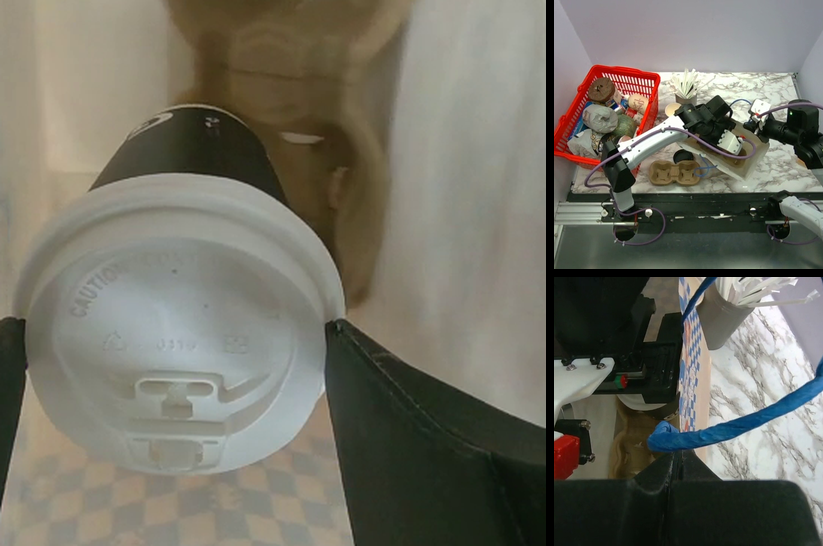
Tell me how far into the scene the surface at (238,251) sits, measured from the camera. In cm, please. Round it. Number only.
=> 13
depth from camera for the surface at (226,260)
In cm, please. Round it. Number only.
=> 13
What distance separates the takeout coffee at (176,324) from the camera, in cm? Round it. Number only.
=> 14
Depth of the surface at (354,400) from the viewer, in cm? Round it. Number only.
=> 12
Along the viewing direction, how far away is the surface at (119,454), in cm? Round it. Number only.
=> 16
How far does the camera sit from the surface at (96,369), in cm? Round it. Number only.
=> 15
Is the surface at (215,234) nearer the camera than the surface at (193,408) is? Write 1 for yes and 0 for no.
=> 1
